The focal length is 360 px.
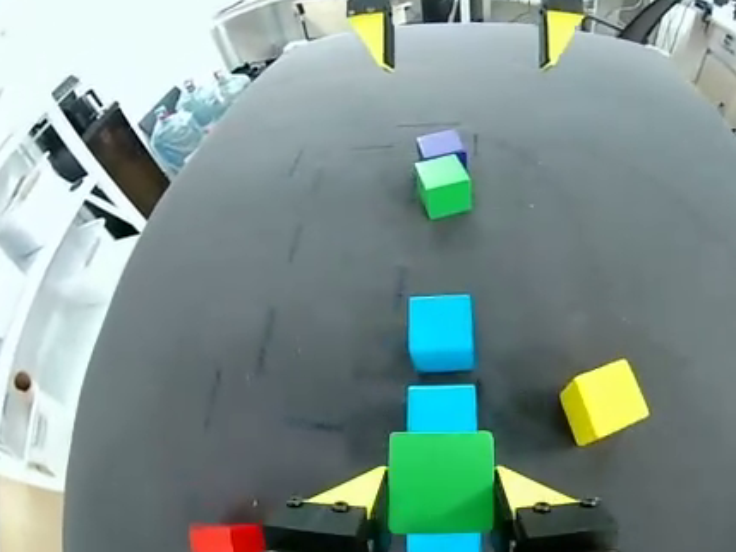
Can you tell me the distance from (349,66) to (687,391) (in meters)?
0.528

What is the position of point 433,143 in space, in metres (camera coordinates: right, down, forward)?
(0.044, -0.099, 0.250)

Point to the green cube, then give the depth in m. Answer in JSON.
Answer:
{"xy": [440, 479], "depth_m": 0.087}

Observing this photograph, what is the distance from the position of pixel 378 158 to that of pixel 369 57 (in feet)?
0.893

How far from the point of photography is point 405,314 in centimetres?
21.1

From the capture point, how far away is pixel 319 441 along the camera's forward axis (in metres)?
0.180

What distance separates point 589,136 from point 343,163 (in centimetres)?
22.4

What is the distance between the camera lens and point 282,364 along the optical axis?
8.38 inches

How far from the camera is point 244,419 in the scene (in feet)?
0.652

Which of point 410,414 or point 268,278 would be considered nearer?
point 410,414

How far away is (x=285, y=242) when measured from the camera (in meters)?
0.270

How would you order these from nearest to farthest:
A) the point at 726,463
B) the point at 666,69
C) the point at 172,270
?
the point at 726,463 → the point at 172,270 → the point at 666,69

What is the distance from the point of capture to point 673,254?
187 millimetres

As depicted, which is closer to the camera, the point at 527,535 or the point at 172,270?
the point at 527,535

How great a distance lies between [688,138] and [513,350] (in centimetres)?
33.3

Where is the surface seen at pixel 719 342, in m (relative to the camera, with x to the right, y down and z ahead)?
(0.220, 0.032, 0.145)

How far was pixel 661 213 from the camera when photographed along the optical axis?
20.9 cm

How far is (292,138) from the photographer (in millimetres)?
362
